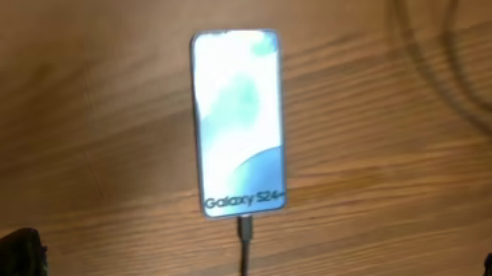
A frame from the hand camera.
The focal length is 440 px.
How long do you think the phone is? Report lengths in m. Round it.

0.16

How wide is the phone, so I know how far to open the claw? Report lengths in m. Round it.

0.08

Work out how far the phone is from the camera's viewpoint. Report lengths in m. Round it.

0.37

